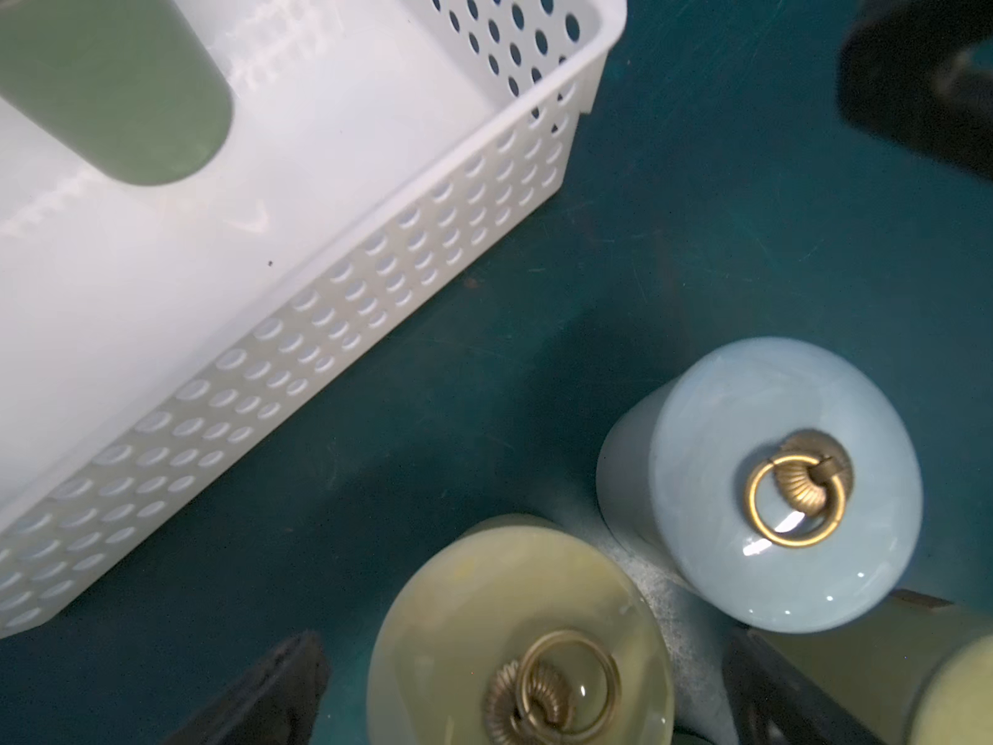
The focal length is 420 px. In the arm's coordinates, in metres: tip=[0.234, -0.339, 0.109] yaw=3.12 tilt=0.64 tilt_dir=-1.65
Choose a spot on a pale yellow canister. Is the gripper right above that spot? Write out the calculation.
Pale yellow canister: pixel (504, 606)
Spot straight below the gripper: (524, 632)
Gap right in the image ≈ -0.005 m
Gap up in the image ≈ 0.006 m
Image right, in the arm's axes = (cos(yaw), sin(yaw)) = (cos(3.12), sin(3.12)) = (-1.000, 0.022)
Image up, in the arm's axes = (-sin(yaw), cos(yaw)) = (-0.022, -1.000)
Move = gap right × image right + gap up × image up = -0.005 × (-1.000, 0.022) + 0.006 × (-0.022, -1.000) = (0.005, -0.006) m
New position = tip + move = (0.234, -0.339) + (0.005, -0.006) = (0.239, -0.345) m
Distance to move = √(0.005² + (-0.006)²) = 0.008 m
Lined up (within 0.02 m)? 0.008 < 0.02, so yes
